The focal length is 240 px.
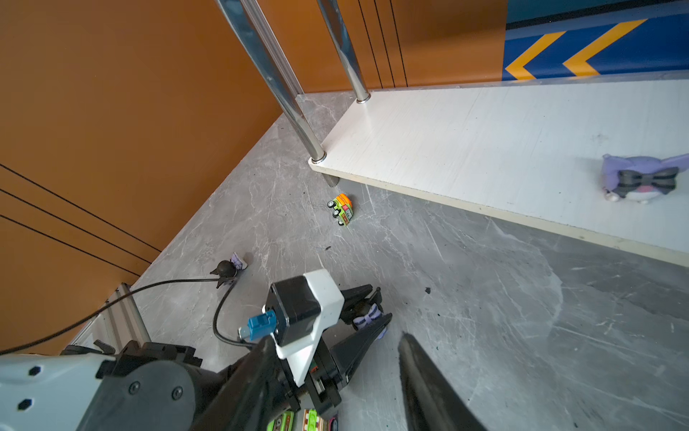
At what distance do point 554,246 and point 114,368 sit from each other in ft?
1.43

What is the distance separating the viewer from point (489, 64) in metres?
0.47

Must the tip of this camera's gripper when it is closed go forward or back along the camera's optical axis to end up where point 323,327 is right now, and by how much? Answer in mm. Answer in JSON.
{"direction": "forward", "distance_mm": 76}

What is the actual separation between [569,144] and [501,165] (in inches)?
2.55

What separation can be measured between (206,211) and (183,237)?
0.08m

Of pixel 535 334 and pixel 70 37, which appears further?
pixel 70 37

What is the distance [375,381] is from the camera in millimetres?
270

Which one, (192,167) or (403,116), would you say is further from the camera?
(192,167)

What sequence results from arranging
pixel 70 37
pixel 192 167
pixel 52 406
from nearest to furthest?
pixel 52 406 → pixel 70 37 → pixel 192 167

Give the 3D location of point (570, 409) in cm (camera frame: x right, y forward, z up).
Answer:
(19.5, 20.1, -15.7)

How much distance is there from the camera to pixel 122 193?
1.888 ft

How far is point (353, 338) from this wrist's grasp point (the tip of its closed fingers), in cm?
14.1

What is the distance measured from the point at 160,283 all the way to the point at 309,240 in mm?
381

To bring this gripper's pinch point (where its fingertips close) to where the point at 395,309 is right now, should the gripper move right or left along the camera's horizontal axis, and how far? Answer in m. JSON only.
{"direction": "right", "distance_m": 0.076}

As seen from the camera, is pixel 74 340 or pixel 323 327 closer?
pixel 323 327

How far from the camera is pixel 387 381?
26.4cm

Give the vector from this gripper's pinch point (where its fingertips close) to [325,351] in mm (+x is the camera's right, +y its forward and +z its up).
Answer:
(-8, 114, -65)

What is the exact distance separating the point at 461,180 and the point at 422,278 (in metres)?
0.12

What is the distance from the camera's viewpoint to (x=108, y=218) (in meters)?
0.57

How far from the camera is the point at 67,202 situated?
514 mm

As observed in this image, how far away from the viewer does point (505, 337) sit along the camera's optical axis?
0.24m

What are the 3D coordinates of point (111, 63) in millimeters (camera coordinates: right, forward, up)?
(-474, 508, 286)

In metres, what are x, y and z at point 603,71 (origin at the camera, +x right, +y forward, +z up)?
(0.431, 0.389, 0.207)

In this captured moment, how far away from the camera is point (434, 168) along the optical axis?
318 mm

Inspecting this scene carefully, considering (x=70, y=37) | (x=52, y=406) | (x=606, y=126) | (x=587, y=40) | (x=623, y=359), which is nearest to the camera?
(x=52, y=406)

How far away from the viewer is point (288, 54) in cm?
76.4

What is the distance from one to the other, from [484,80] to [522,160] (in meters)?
0.31
